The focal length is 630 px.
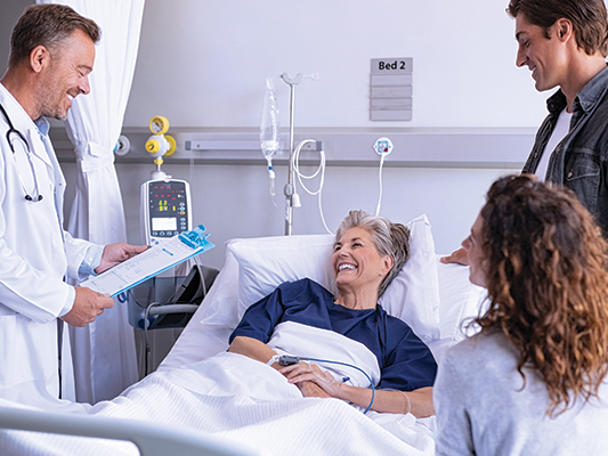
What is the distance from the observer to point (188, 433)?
895mm

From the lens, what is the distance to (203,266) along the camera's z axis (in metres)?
2.76

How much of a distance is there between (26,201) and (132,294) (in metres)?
0.87

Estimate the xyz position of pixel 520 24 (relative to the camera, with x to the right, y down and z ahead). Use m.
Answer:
(0.51, -0.48, 1.48)

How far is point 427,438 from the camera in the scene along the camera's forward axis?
1456mm

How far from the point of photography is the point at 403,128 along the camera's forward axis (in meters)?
2.75

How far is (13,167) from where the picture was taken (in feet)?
5.68

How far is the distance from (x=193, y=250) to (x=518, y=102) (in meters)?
1.49

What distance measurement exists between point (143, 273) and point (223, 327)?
1.67ft

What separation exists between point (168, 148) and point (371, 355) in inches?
58.7

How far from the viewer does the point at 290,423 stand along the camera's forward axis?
4.52 feet

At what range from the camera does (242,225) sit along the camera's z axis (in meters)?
3.02

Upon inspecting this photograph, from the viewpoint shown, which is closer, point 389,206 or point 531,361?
point 531,361

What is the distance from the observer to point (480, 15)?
2.60m

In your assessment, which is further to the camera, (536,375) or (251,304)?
(251,304)

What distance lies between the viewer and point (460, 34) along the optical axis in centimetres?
263

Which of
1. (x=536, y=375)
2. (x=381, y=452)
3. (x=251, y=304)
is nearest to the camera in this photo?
(x=536, y=375)

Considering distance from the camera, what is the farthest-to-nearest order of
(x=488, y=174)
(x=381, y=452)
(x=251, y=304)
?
(x=488, y=174) > (x=251, y=304) > (x=381, y=452)

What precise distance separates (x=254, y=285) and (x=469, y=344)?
1433 mm

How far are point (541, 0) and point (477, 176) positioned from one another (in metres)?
1.33

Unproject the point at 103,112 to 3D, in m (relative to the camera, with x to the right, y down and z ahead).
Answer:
(-0.83, -0.48, 2.62)

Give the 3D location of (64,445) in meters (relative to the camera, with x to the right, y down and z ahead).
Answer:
(-0.46, 0.42, 1.22)

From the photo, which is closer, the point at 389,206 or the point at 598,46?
the point at 598,46
